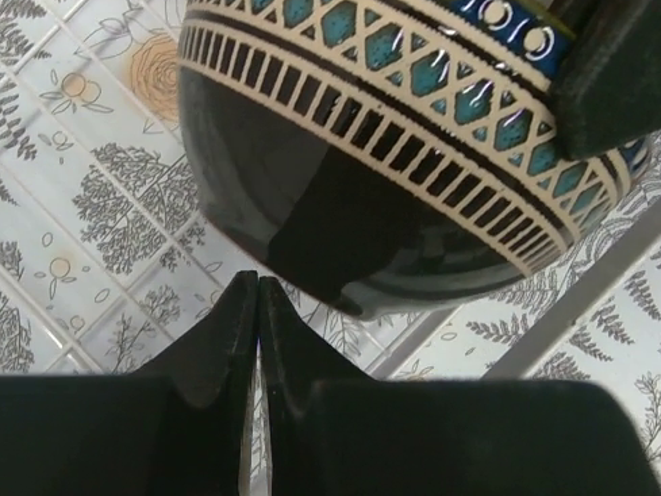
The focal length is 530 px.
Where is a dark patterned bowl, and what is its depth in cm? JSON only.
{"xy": [368, 122], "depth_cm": 8.7}
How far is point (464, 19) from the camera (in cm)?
8.0
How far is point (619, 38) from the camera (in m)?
0.07
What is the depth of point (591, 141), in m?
0.08
